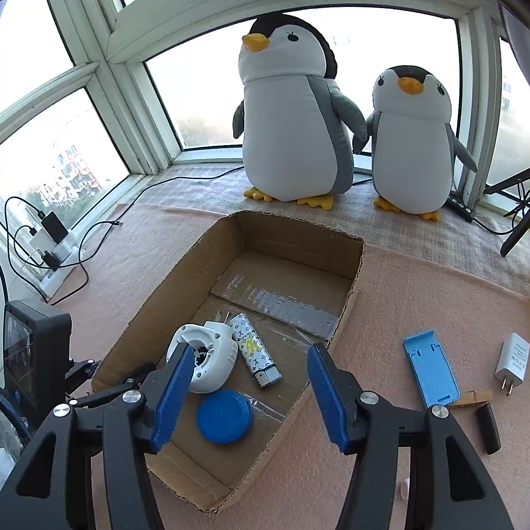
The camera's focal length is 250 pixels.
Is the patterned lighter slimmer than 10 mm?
Nope.

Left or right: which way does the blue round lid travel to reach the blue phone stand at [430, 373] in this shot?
right

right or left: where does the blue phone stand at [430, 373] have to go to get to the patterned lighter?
left

